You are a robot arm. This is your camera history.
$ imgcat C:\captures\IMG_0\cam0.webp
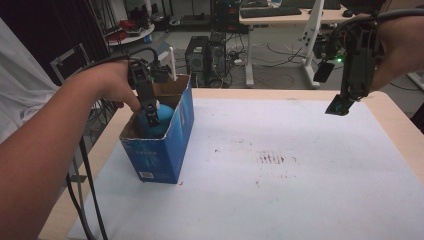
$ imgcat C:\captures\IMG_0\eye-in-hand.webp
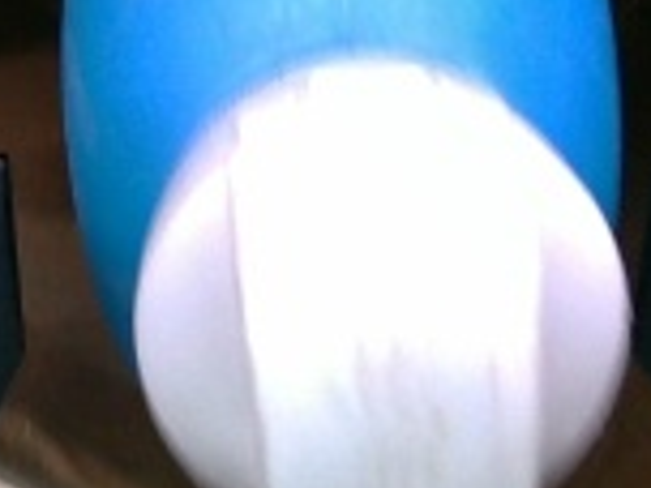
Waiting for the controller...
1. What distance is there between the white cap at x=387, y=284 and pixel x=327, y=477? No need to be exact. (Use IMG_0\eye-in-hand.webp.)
1 centimeter
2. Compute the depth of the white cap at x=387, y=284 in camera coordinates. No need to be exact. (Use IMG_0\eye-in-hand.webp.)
4 centimeters
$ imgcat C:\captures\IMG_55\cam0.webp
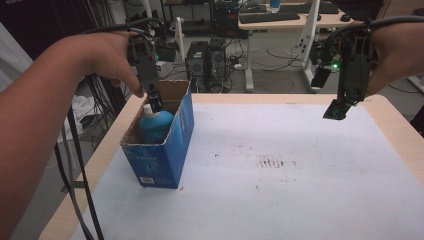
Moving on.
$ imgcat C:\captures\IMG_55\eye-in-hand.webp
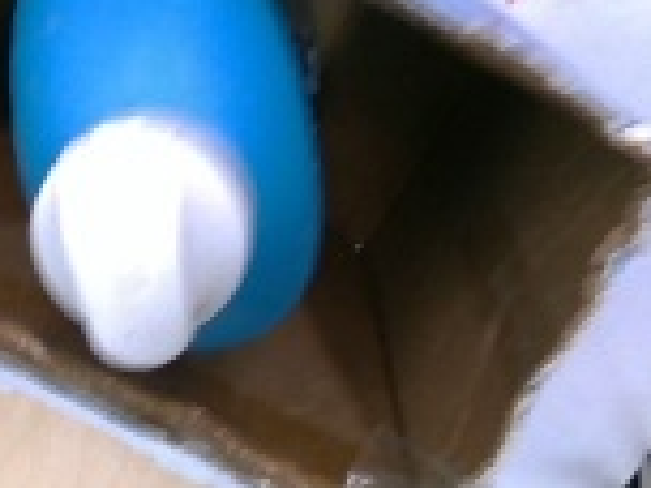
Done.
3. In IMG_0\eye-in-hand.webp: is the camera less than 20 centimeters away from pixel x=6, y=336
yep
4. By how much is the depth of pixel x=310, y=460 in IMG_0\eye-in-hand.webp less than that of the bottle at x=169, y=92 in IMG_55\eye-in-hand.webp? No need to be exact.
10 centimeters
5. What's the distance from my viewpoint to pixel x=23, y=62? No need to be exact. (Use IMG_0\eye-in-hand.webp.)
19 centimeters
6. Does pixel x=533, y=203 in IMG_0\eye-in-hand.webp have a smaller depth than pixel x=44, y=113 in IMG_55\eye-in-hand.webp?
yep
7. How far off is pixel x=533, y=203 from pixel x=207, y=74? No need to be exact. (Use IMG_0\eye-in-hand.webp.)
3 centimeters
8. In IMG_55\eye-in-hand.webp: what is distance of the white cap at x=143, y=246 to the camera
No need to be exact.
13 centimeters
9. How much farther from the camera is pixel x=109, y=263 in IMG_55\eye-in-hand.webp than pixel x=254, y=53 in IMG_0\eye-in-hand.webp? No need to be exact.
7 centimeters
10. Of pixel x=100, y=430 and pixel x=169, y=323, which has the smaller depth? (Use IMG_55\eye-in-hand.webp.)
pixel x=169, y=323
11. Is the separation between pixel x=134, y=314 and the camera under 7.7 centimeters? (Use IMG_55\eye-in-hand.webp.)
nope
